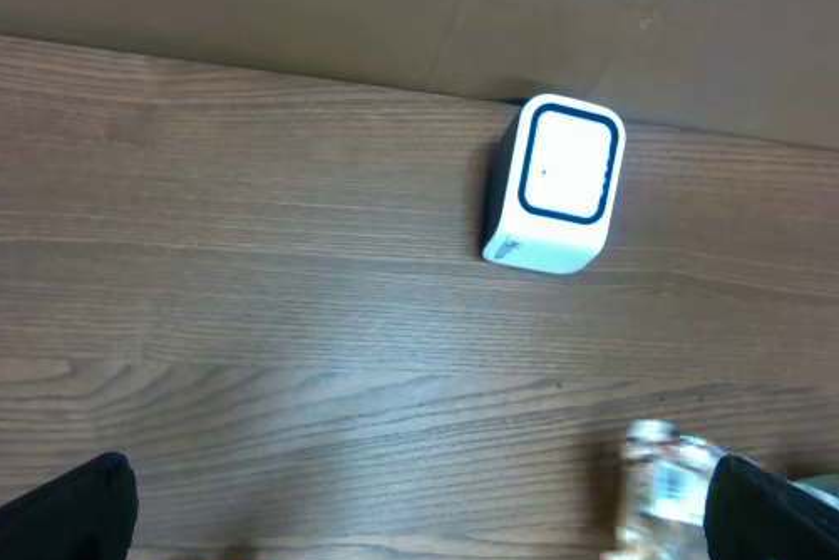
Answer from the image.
**Say whether the white barcode scanner is less than 160 millimetres from the pincer tips.**
no

